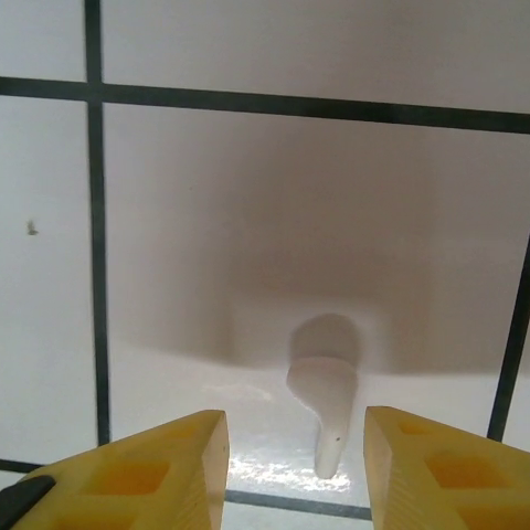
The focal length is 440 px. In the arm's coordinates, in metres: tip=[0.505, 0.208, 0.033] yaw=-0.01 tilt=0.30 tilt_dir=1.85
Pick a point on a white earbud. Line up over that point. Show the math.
White earbud: pixel (325, 396)
Where the gripper would land: (300, 396)
Error right in the image ≈ 0.006 m
Error up in the image ≈ 0.000 m
Image right, in the arm's axes = (cos(yaw), sin(yaw)) = (cos(-0.01), sin(-0.01)) = (1.000, -0.010)
Image up, in the arm's axes = (-sin(yaw), cos(yaw)) = (0.010, 1.000)
Move = error right × image right + error up × image up = 0.006 × (1.000, -0.010) + 0.000 × (0.010, 1.000) = (0.006, 0.000) m
Goal = tip + move = (0.505, 0.208) + (0.006, 0.000) = (0.511, 0.208) m
Distance to move = √(0.006² + 0.000²) = 0.006 m
Lined up to begin with (within 0.02 m)? 0.006 < 0.02, so yes
